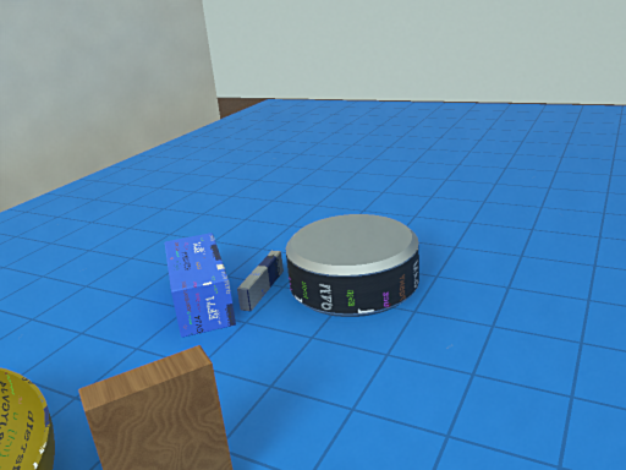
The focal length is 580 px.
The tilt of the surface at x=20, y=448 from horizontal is 43°.
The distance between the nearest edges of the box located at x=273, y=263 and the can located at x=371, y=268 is 1.2 cm.
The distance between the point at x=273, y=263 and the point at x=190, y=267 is 6.0 cm.
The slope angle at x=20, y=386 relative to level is 85°.
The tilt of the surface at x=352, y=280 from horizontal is 88°.
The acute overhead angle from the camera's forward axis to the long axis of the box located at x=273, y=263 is 22°.
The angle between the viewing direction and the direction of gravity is 66°.
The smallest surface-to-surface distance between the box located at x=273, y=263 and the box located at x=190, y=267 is 0.5 cm.
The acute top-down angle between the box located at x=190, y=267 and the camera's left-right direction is 74°.
